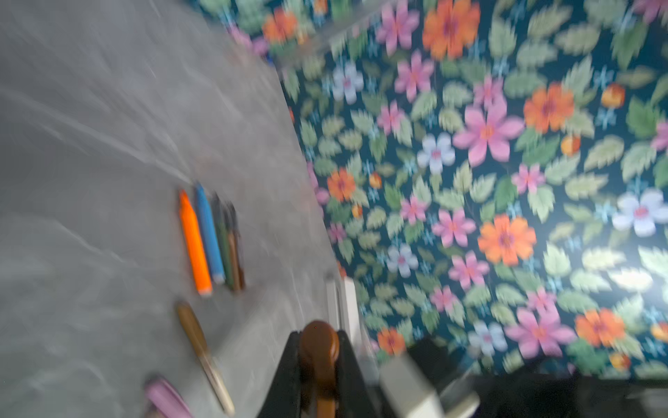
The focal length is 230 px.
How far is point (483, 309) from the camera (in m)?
0.65
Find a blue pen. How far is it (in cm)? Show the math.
Position in the image: (205, 216)
Edge pixels: (198, 183), (218, 282)
Apparent size = √((218 - 198)² + (282 - 183)²) = 101 px
True size ≈ 12.6 cm
Depth = focal length × true size / apparent size = 230 × 12.6 / 101 = 28.7 cm
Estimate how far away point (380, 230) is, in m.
0.71
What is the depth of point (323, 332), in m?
0.08
